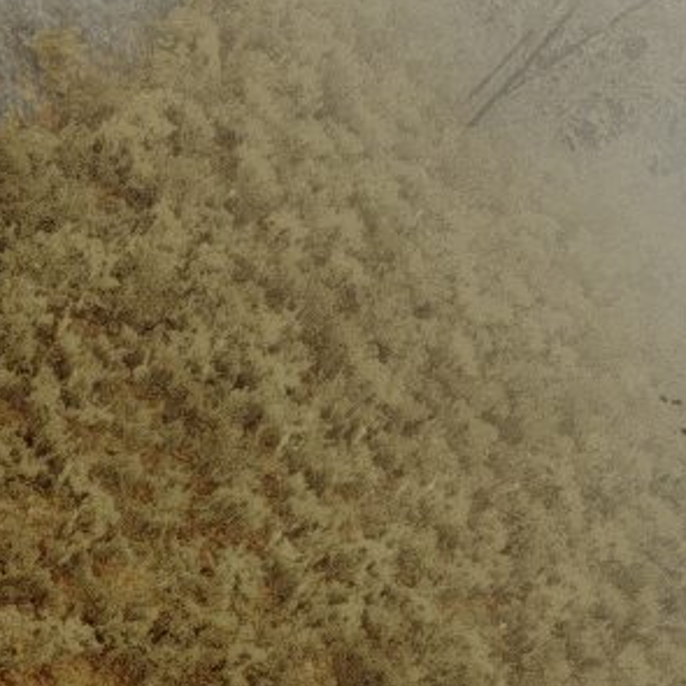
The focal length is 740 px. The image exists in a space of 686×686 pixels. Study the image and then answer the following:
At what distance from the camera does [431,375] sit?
930 centimetres

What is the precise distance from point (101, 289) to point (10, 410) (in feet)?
4.47

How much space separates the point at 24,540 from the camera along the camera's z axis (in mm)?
4199

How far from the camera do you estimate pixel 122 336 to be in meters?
6.07

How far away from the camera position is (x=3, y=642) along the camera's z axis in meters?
4.07

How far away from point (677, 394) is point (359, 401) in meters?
9.19

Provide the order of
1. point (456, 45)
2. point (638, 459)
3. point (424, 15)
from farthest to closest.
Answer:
1. point (456, 45)
2. point (424, 15)
3. point (638, 459)

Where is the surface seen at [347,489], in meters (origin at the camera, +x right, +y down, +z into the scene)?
(0.05, 1.42, 6.92)

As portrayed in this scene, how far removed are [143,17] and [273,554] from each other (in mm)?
6417

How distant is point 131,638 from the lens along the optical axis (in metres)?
4.12

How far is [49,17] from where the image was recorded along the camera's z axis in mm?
7671

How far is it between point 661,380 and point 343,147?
8.01 meters

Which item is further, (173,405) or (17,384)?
(173,405)

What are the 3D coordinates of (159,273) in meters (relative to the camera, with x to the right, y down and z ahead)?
(-1.49, -0.51, 6.33)

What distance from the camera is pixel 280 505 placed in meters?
6.23

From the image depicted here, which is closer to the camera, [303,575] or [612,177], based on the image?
[303,575]

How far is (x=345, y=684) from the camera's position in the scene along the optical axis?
5.28m

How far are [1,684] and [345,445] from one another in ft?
11.9

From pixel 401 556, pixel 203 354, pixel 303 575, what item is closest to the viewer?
pixel 303 575

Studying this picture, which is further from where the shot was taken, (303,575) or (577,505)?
(577,505)

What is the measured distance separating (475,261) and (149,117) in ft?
18.7

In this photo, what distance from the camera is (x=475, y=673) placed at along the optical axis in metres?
5.77

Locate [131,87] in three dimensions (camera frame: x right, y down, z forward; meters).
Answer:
(-2.08, -2.44, 8.01)
